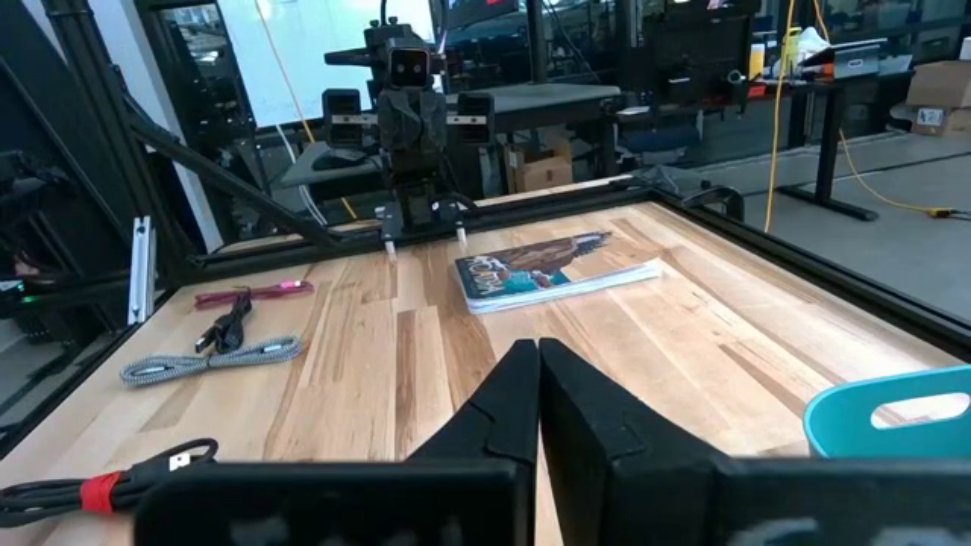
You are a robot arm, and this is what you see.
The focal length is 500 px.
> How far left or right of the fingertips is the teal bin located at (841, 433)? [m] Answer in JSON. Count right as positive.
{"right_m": 0.158}
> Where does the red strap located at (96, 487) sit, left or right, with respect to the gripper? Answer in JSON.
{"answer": "left"}
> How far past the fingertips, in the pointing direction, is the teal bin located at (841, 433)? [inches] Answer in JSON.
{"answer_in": 4.0}
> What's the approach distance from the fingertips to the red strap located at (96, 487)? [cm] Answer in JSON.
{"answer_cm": 14.2}
